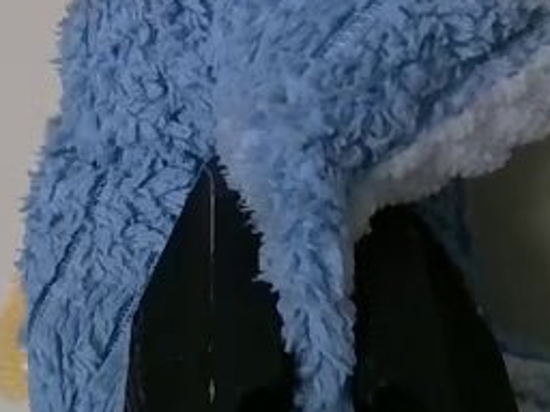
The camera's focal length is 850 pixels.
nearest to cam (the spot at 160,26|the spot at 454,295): The spot at 454,295
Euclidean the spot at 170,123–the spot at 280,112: 0.9 inches
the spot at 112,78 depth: 4.6 inches
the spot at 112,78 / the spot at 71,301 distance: 1.2 inches
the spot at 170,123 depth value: 4.5 inches
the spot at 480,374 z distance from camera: 3.2 inches
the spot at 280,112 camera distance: 3.8 inches
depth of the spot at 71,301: 4.5 inches
